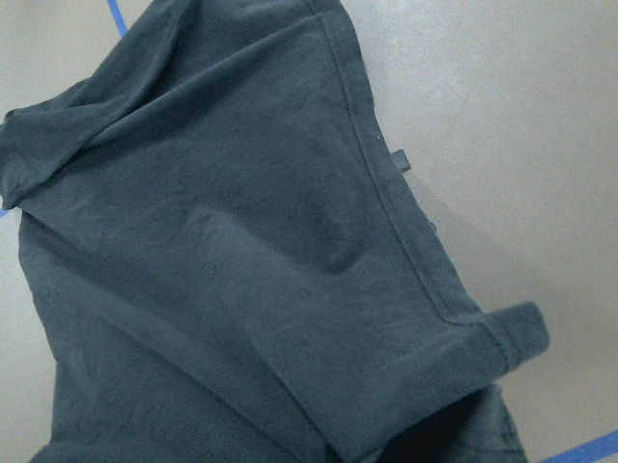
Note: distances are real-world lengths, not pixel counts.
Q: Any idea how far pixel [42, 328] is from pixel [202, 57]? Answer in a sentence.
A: Going straight from pixel [42, 328] to pixel [202, 57] covers 11.4 in.
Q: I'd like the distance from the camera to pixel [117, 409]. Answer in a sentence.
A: The camera sees pixel [117, 409] at a depth of 13.9 in.
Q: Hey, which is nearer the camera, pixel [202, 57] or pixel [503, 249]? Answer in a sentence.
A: Pixel [202, 57] and pixel [503, 249] differ in depth, and the closer of them is pixel [503, 249].
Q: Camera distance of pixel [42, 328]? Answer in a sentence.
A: In this image, the depth of pixel [42, 328] is roughly 16.3 in.
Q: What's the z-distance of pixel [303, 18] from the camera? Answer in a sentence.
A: The camera is separated from pixel [303, 18] by 14.3 in.
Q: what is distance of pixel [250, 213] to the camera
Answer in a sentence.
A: Pixel [250, 213] sits 13.7 in from the camera.
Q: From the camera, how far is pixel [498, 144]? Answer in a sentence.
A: The camera is separated from pixel [498, 144] by 12.0 in.
